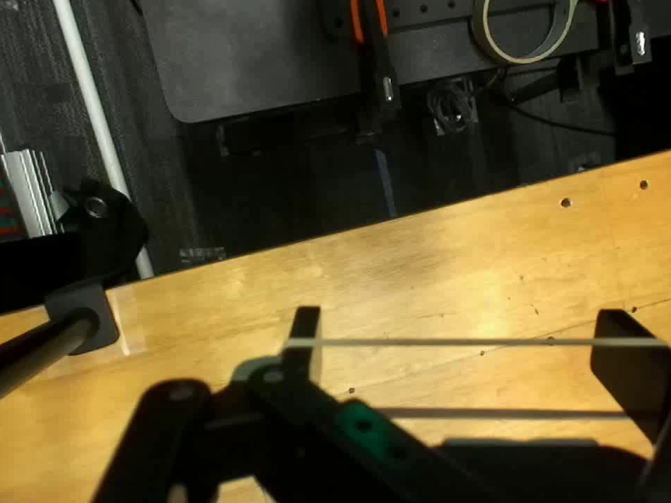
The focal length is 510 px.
<question>Tell me how far it is between the surface at [39, 130] and the black side stand seen at [262, 62].
A: 84.3 centimeters
B: 413.7 centimeters
C: 143.3 centimeters
D: 243.5 centimeters</question>
<answer>A</answer>
<question>Tell me the distance from the viewpoint to the black side stand seen at [262, 62].
A: 111.8 centimeters
B: 169.9 centimeters
C: 48.5 centimeters
D: 73.6 centimeters</question>
<answer>C</answer>
<question>The surface at [272, 208] is how far from the surface at [183, 33]?
A: 71.4 centimeters
B: 41.1 centimeters
C: 124.2 centimeters
D: 23.6 centimeters</question>
<answer>A</answer>
<question>what depth is the surface at [183, 33] at
A: 29.4 centimeters
B: 11.3 centimeters
C: 47.4 centimeters
D: 18.2 centimeters</question>
<answer>C</answer>
<question>What is the true 3D distance from the surface at [544, 209] to the surface at [254, 321]?
A: 28.3 centimeters
B: 42.5 centimeters</question>
<answer>A</answer>
<question>i need the depth for the surface at [254, 321]
A: 93.0 centimeters
B: 45.7 centimeters</question>
<answer>B</answer>
<question>Depth of the surface at [39, 130] from the viewer?
A: 60.8 centimeters
B: 18.0 centimeters
C: 33.1 centimeters
D: 111.6 centimeters</question>
<answer>D</answer>
